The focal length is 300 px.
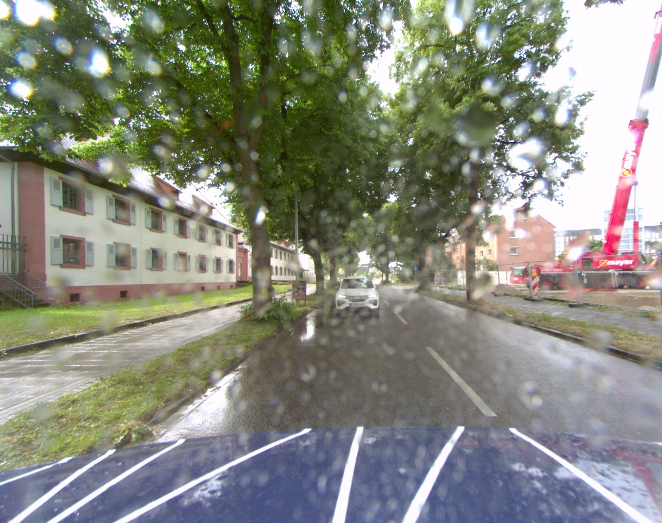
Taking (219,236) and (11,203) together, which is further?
(219,236)

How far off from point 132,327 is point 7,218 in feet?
39.5

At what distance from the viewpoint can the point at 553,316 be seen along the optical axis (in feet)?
32.3

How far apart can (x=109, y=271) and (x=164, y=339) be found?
1487cm

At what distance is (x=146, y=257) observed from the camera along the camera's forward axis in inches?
889

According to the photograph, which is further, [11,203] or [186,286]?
[186,286]

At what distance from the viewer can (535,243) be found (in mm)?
45220

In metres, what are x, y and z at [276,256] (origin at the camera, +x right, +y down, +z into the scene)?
(-9.26, -0.74, 54.28)

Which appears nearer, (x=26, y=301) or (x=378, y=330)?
(x=378, y=330)

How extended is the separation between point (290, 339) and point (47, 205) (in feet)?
51.3

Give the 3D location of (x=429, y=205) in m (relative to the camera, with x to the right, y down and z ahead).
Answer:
(8.02, -4.38, 23.30)

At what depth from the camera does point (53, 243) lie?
1635 centimetres

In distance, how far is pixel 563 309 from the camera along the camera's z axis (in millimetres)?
11365

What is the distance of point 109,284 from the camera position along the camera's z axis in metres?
19.5

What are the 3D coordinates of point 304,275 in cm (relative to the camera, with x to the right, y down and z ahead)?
(-620, 393, 7843)

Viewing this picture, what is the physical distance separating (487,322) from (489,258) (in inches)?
1775

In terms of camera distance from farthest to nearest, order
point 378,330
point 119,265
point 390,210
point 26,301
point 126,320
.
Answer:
point 390,210, point 119,265, point 26,301, point 126,320, point 378,330

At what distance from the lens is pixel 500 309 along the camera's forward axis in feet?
38.7

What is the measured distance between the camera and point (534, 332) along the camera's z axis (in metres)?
7.64

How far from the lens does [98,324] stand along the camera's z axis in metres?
8.94

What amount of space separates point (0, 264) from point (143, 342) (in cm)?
1346

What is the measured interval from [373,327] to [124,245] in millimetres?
18845

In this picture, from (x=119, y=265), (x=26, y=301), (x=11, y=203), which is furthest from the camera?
(x=119, y=265)
